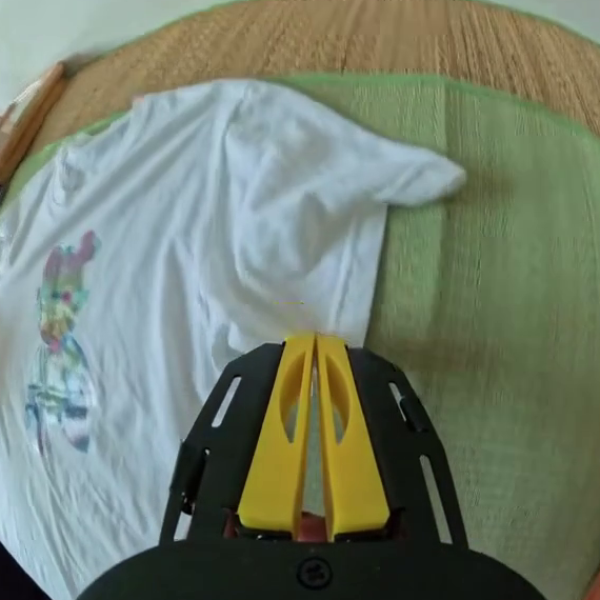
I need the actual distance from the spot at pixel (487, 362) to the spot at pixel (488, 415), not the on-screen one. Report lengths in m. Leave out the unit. 0.033
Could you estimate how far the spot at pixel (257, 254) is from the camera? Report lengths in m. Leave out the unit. 0.217
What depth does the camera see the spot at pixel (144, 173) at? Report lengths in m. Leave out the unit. 0.277
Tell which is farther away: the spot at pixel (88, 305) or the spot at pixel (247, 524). spot at pixel (88, 305)
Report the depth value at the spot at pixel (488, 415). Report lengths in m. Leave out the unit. 0.150
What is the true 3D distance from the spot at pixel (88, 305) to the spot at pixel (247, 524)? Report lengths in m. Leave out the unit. 0.290
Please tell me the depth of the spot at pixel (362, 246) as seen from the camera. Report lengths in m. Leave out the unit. 0.197
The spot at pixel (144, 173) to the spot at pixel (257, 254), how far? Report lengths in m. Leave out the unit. 0.176
